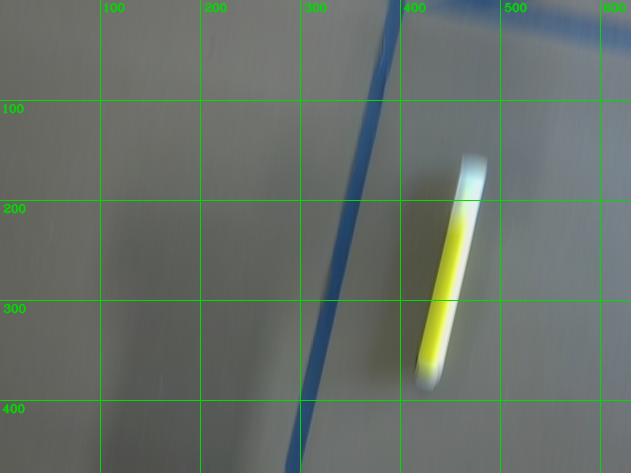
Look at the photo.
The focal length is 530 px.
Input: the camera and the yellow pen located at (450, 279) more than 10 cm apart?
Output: Yep.
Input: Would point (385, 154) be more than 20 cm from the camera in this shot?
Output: Yep.
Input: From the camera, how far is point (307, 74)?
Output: 33.8 cm.
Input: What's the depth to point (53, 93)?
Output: 34.5 cm.
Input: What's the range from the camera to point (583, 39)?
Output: 33.0 cm.
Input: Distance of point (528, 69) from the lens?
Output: 33.2 cm.
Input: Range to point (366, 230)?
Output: 33.8 cm.
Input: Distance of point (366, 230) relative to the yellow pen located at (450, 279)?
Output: 5.9 cm.
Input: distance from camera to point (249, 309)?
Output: 34.3 cm.
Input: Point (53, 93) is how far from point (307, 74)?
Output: 16.4 cm.
